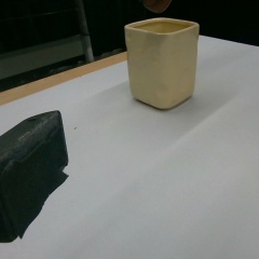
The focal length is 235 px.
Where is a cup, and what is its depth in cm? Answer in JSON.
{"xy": [162, 62], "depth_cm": 29.9}
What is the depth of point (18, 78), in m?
1.57
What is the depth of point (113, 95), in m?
0.39
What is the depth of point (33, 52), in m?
1.55
